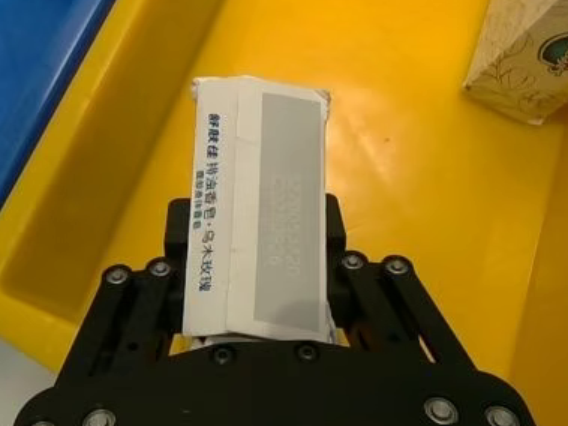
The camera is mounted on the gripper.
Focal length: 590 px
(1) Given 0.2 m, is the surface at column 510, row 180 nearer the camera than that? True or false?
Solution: false
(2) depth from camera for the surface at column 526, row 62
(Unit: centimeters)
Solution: 21.2
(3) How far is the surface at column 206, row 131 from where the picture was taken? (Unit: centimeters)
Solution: 14.9
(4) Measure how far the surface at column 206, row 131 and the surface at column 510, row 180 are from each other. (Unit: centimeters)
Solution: 14.4
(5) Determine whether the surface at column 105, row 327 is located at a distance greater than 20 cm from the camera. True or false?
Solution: false
